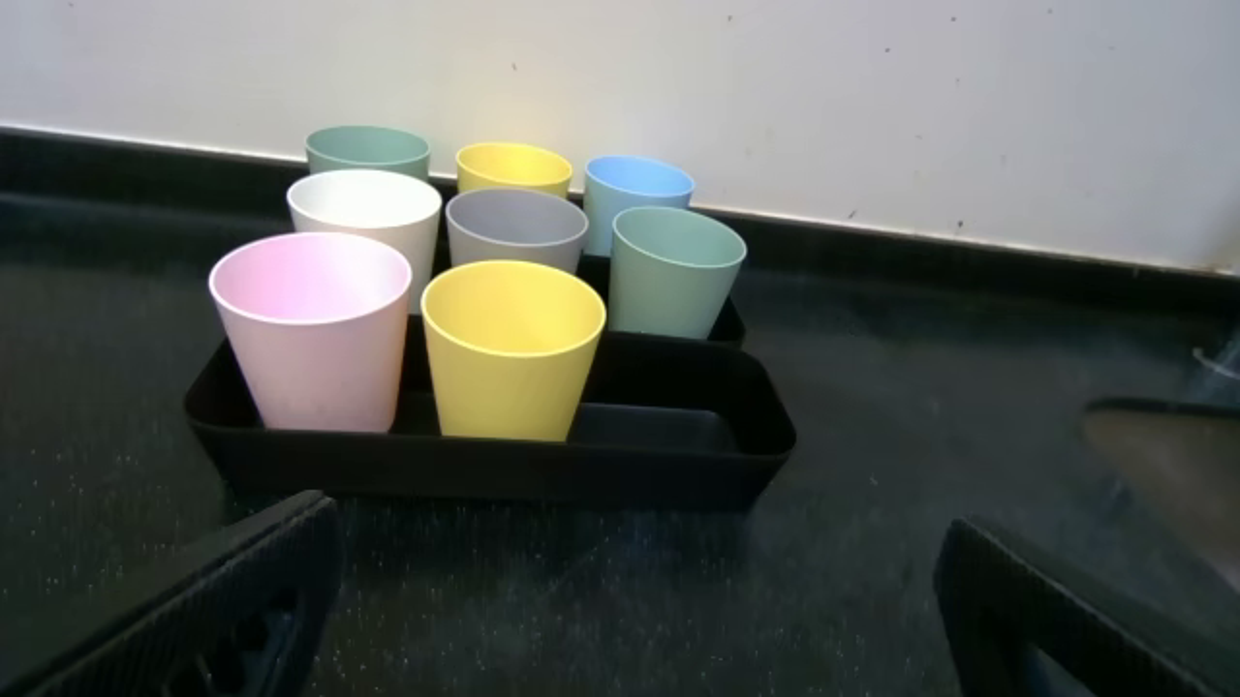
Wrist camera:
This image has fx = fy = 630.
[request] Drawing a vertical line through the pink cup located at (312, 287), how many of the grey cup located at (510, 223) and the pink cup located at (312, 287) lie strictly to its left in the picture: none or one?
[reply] none
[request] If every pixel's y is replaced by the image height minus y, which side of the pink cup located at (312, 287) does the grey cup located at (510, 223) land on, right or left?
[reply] right
